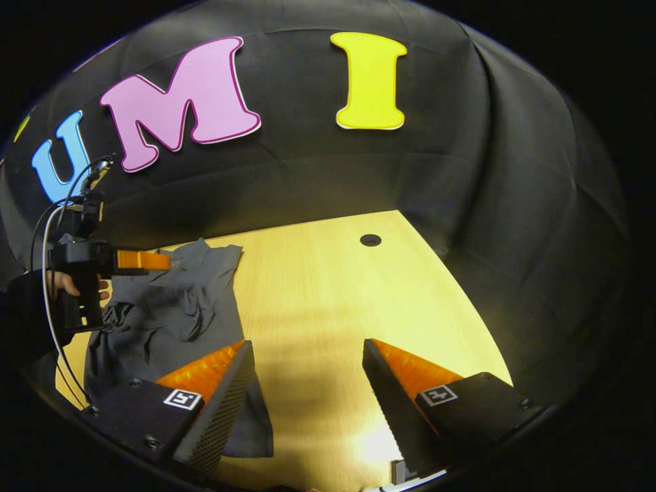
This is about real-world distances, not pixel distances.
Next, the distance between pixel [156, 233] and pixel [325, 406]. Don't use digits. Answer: seventy-two centimetres
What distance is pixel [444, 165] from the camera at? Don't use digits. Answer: fifty-eight centimetres
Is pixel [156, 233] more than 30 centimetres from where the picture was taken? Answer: yes
